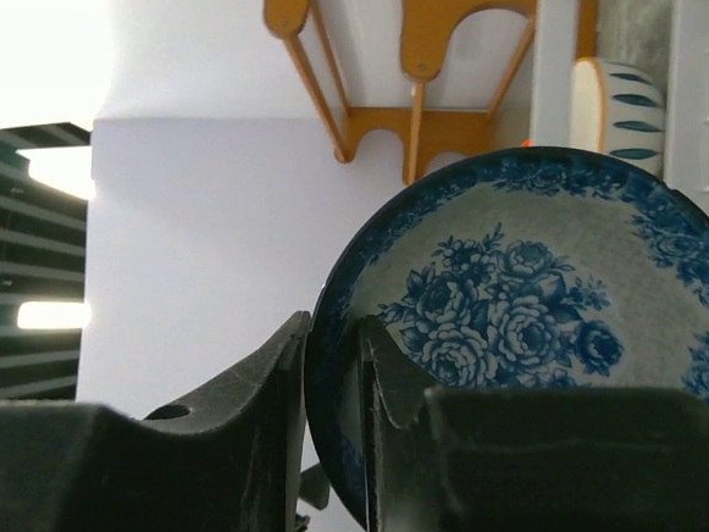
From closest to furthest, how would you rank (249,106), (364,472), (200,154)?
(364,472) < (249,106) < (200,154)

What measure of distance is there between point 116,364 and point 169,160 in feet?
1.480

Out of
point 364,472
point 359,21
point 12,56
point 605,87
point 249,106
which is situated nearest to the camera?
point 364,472

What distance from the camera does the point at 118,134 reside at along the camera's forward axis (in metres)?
1.034

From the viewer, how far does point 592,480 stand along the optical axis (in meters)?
0.031

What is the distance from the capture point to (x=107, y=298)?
3.383 ft

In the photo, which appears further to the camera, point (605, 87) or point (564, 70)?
point (605, 87)

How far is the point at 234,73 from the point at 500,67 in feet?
1.407

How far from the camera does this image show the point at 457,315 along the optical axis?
0.149m

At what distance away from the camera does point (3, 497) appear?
0.097ft

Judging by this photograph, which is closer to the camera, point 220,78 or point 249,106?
point 220,78

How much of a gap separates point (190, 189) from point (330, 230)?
0.311 meters

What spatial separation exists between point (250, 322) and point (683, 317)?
908 millimetres

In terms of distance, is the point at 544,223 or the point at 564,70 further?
the point at 564,70

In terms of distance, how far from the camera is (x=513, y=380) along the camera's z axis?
0.150m

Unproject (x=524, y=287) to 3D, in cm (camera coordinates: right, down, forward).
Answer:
(5.3, 0.7, 15.1)

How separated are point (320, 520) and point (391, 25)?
906mm

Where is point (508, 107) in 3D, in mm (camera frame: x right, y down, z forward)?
(249, -256, 773)

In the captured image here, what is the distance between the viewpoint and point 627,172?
13.9 cm

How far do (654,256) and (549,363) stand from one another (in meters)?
0.045

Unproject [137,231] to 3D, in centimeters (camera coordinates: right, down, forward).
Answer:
(-46.7, -7.5, 102.5)

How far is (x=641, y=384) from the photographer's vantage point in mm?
148

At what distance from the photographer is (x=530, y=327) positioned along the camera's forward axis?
151mm
